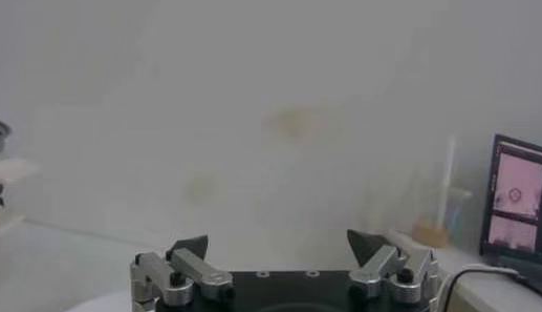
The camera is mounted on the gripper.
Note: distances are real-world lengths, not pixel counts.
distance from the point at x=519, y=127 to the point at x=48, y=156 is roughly 104 centimetres
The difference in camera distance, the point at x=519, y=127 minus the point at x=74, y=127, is 15 centimetres.
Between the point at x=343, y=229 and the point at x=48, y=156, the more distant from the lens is the point at x=343, y=229.
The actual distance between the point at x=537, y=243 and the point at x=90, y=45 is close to 99 centimetres.
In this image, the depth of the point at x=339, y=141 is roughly 75 centimetres.
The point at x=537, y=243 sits 73 centimetres from the camera.
